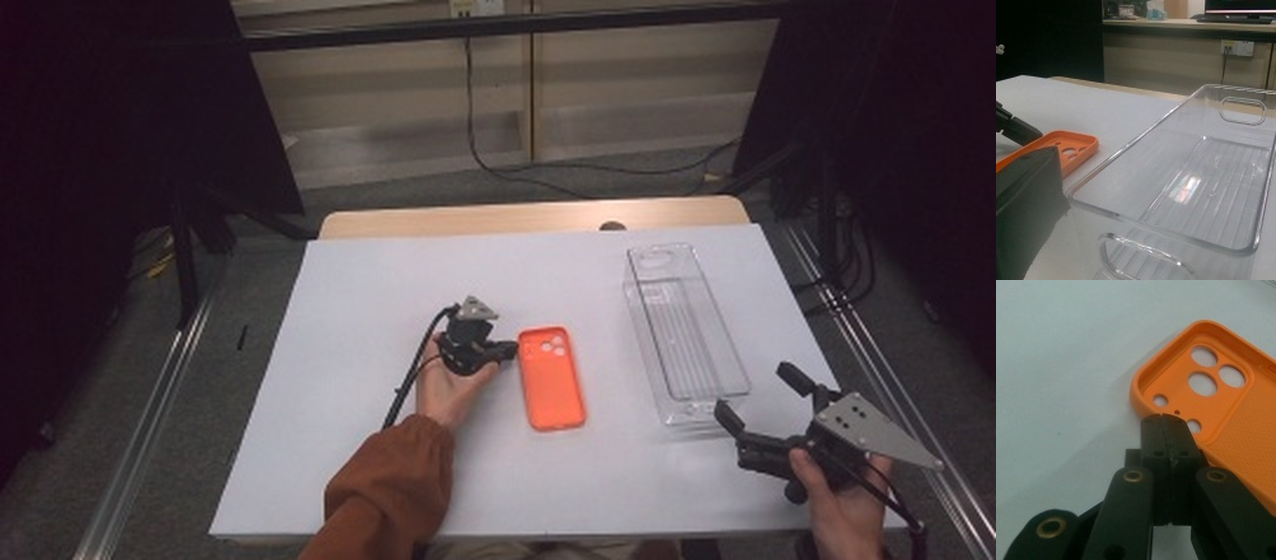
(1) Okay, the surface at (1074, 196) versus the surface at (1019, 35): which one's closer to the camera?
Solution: surface at (1074, 196)
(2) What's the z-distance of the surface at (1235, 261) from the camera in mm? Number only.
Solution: 110
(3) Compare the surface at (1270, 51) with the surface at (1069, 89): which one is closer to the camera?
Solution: surface at (1069, 89)
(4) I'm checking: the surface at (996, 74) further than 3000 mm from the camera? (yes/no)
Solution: no
